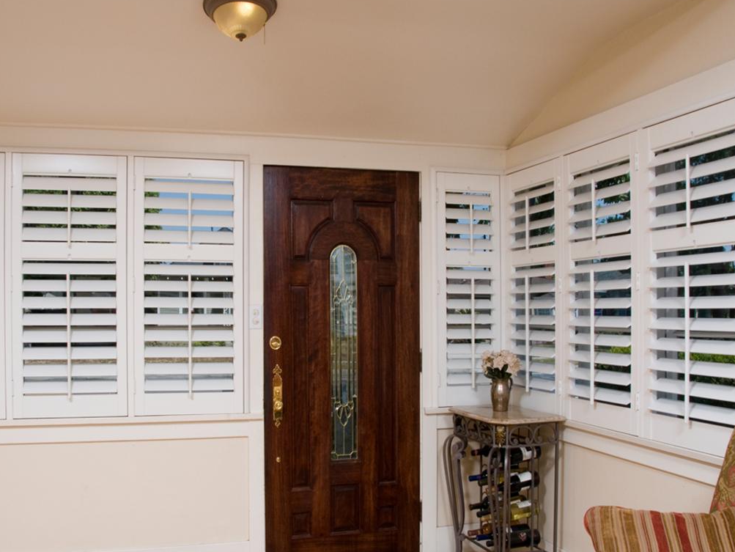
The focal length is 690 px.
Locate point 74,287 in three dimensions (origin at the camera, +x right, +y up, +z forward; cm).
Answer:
(-148, -6, 339)

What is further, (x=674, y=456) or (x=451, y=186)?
(x=451, y=186)

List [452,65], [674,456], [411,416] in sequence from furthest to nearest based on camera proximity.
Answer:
1. [411,416]
2. [452,65]
3. [674,456]

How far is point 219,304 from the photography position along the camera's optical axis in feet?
11.7

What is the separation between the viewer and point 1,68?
9.79 ft

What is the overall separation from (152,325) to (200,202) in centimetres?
68

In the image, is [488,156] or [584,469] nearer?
[584,469]

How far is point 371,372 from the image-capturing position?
3.82 m

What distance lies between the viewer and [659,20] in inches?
115

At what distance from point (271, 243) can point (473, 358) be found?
4.27 feet

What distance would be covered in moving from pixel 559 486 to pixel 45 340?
269 centimetres

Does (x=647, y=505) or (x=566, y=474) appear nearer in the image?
(x=647, y=505)

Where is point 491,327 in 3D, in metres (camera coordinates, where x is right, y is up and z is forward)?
(0.71, -0.30, 3.98)

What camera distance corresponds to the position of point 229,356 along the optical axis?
11.7ft

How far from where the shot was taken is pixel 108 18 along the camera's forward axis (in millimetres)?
2722

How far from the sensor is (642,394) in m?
2.94

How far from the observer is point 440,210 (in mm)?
3928

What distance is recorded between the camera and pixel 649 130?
2.94m

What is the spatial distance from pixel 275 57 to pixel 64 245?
1.42 m

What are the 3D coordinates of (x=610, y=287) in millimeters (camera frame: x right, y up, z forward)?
(1089, -54, 3134)

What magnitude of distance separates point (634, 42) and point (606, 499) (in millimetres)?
2051

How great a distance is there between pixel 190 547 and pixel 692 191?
2.87 meters

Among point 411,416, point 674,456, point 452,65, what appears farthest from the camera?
point 411,416
